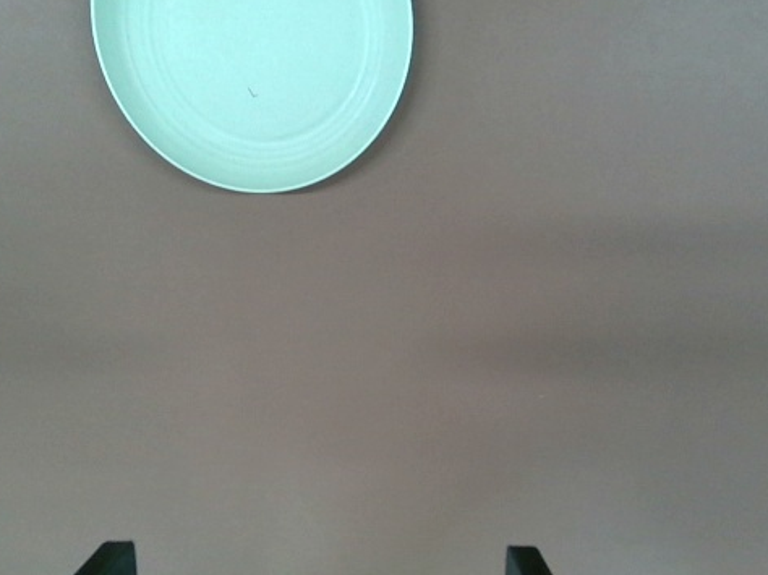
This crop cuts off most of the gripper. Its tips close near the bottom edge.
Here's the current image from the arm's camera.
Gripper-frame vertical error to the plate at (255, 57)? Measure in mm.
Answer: Move the gripper 228 mm up.
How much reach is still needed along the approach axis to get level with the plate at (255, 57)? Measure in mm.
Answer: Roughly 331 mm ahead of the tips.
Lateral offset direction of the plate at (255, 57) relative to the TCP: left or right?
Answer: Confirmed: left.
